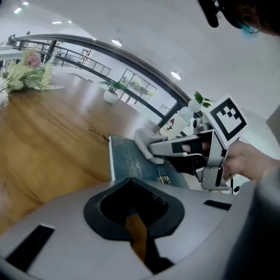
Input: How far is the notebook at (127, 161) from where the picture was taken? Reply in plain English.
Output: Roughly 5.3 inches.
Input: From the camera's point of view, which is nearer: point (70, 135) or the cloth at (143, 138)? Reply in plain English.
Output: I'd say point (70, 135).
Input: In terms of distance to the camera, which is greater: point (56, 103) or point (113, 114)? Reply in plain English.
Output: point (113, 114)
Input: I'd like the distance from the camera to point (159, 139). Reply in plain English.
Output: Somewhere near 6.9 inches.
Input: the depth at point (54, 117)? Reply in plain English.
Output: Depth: 4.0 inches.
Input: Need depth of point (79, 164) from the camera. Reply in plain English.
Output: About 3.6 inches from the camera.
